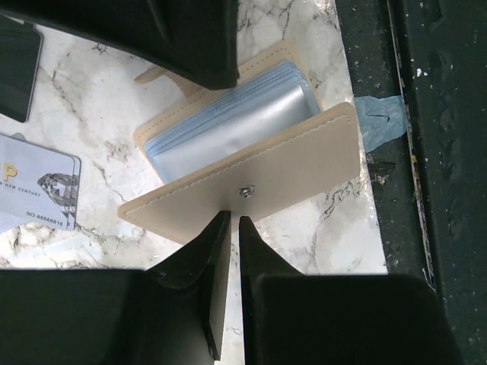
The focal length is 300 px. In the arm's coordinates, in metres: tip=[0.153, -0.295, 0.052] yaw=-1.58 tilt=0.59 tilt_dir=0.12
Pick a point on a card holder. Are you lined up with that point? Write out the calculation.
Card holder: pixel (303, 159)
Going straight down, the gripper lands at: (240, 197)
Gap right in the image ≈ 0.032 m
Gap up in the image ≈ 0.036 m
Image right, in the arm's axes = (cos(yaw), sin(yaw)) = (cos(-1.58), sin(-1.58)) = (-0.009, -1.000)
Image up, in the arm's axes = (-sin(yaw), cos(yaw)) = (1.000, -0.009)
Move = gap right × image right + gap up × image up = 0.032 × (-0.009, -1.000) + 0.036 × (1.000, -0.009) = (0.036, -0.032) m
Goal = tip + move = (0.153, -0.295) + (0.036, -0.032) = (0.189, -0.327) m
Length of the move = √(0.036² + (-0.032)²) = 0.048 m
Lined up (within 0.02 m)? 0.048 ≥ 0.02, so no
